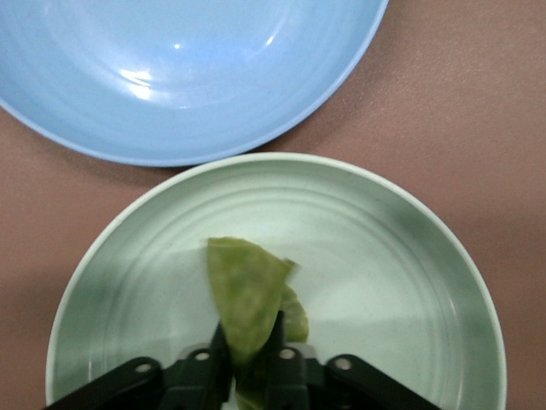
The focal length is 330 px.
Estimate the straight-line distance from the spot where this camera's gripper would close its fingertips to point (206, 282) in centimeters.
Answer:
3.2

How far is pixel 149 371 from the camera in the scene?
0.107 meters

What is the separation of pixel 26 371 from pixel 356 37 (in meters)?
0.233

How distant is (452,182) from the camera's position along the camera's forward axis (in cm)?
16.6

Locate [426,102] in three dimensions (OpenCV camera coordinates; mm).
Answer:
(76, -52, 164)

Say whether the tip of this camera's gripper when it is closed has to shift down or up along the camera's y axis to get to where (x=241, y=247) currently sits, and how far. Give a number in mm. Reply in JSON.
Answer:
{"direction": "up", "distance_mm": 41}

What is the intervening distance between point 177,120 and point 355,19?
9.4 cm

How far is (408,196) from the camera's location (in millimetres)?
141

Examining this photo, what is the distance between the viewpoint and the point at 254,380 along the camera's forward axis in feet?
0.410

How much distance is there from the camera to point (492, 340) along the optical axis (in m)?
0.141

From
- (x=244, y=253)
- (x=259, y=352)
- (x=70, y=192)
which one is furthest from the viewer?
(x=70, y=192)

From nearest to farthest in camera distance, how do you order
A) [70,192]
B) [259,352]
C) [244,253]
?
[259,352] < [244,253] < [70,192]

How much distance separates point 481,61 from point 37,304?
258 mm

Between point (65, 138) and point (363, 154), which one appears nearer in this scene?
point (65, 138)

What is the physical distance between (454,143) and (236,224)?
116mm

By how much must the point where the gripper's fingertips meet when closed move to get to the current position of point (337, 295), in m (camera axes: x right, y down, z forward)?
(0.042, -0.015, 0.002)

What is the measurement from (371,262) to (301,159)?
0.211 ft

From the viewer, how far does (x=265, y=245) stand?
164mm

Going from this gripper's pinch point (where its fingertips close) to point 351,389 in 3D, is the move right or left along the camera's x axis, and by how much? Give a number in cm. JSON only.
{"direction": "right", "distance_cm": 3.4}

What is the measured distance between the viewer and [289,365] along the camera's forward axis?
4.29 inches

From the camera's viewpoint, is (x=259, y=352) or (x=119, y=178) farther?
(x=119, y=178)

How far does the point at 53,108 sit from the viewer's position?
14.9 cm

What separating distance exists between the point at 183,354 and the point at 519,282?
17.5 cm

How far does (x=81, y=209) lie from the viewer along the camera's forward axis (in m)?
0.168

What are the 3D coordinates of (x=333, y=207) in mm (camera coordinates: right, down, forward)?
(28, 0, 160)

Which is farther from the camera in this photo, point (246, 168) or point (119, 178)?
point (119, 178)

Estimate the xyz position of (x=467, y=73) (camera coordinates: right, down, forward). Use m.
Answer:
(0.096, -0.066, 0.163)
